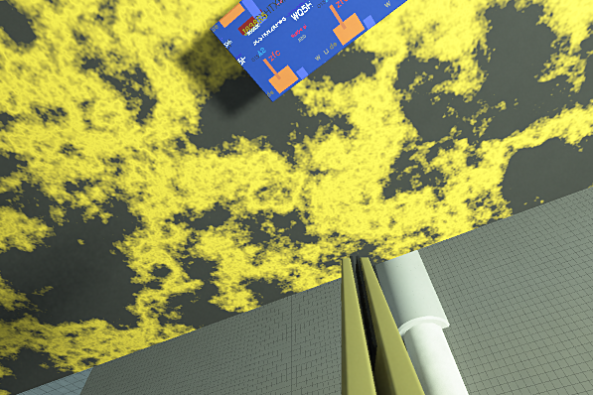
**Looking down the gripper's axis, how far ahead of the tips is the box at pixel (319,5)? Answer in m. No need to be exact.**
0.19 metres

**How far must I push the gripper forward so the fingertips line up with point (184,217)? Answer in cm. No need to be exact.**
25 centimetres

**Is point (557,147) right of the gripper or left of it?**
right

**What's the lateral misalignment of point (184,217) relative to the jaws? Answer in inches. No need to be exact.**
6 inches left

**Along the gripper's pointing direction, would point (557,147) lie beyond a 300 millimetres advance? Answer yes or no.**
no

